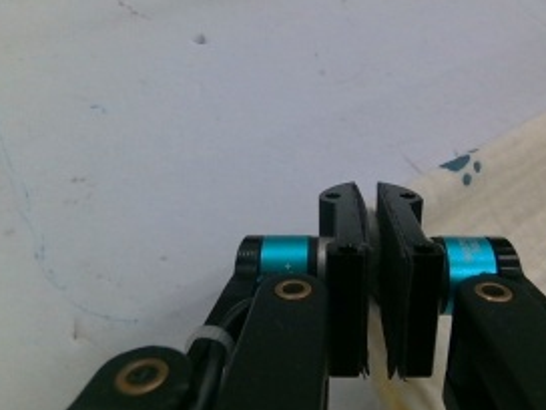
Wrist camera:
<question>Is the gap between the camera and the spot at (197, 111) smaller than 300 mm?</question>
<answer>Yes.</answer>
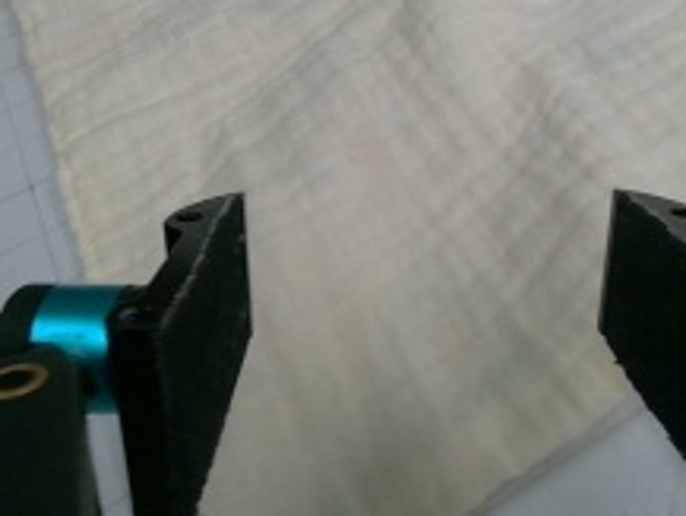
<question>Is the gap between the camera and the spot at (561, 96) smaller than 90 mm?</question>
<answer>No.</answer>
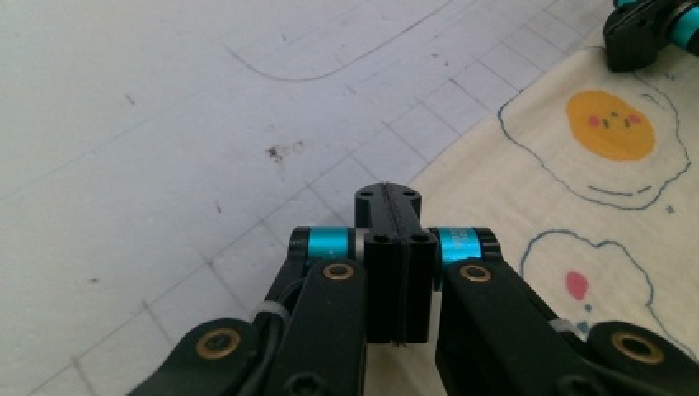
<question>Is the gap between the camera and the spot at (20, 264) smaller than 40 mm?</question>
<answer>No.</answer>
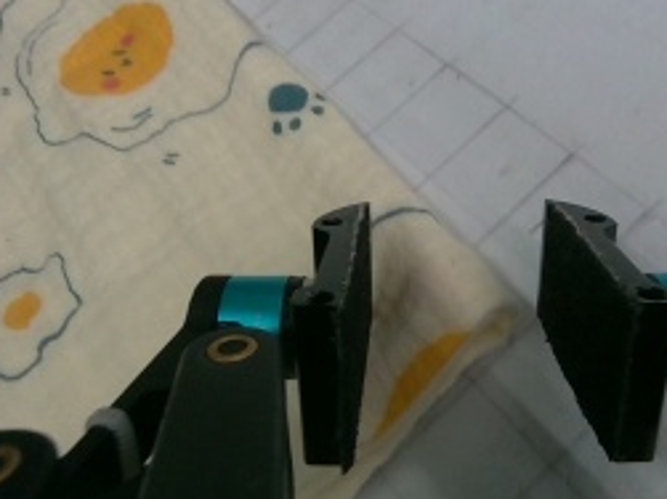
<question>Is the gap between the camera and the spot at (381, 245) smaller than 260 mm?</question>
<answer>Yes.</answer>
